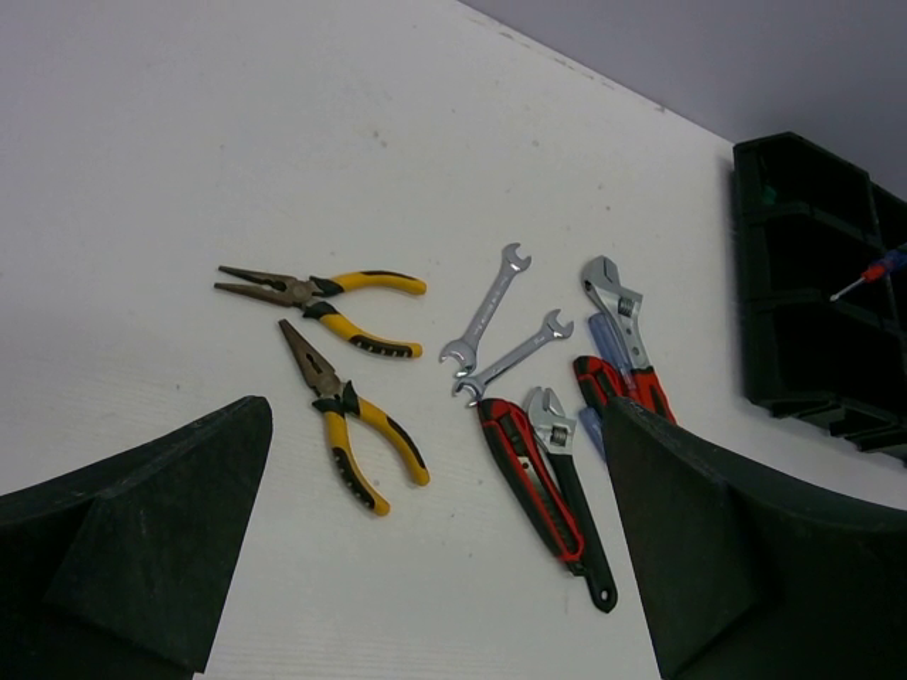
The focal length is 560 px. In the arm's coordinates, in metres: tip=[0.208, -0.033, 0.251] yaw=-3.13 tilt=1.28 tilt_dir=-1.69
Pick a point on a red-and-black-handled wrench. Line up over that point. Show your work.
Red-and-black-handled wrench: pixel (621, 303)
Where the gripper would land: (296, 500)
Offset right in the image ≈ 0.296 m
Offset up in the image ≈ 0.202 m
Image right, in the arm's axes = (cos(yaw), sin(yaw)) = (cos(-3.13), sin(-3.13)) = (-1.000, -0.012)
Image up, in the arm's axes = (-sin(yaw), cos(yaw)) = (0.012, -1.000)
Move = offset right * image right + offset up * image up = 0.296 * (-1.000, -0.012) + 0.202 * (0.012, -1.000) = (-0.294, -0.206) m
Target = tip + move = (0.208, -0.033) + (-0.294, -0.206) = (-0.086, -0.239) m
Distance to move = sqrt((-0.294)^2 + (-0.206)^2) = 0.359 m
Lined up before moving (within 0.02 m)? 0.359 >= 0.02, so no
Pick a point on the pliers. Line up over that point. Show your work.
Pliers: pixel (288, 291)
Where the gripper would land: (296, 500)
Offset right in the image ≈ -0.022 m
Offset up in the image ≈ 0.152 m
Image right, in the arm's axes = (cos(yaw), sin(yaw)) = (cos(-3.13), sin(-3.13)) = (-1.000, -0.012)
Image up, in the arm's axes = (-sin(yaw), cos(yaw)) = (0.012, -1.000)
Move = offset right * image right + offset up * image up = -0.022 * (-1.000, -0.012) + 0.152 * (0.012, -1.000) = (0.024, -0.152) m
Target = tip + move = (0.208, -0.033) + (0.024, -0.152) = (0.232, -0.185) m
Distance to move = sqrt(0.024^2 + (-0.152)^2) = 0.154 m
Lined up before moving (within 0.02 m)? 0.154 >= 0.02, so no
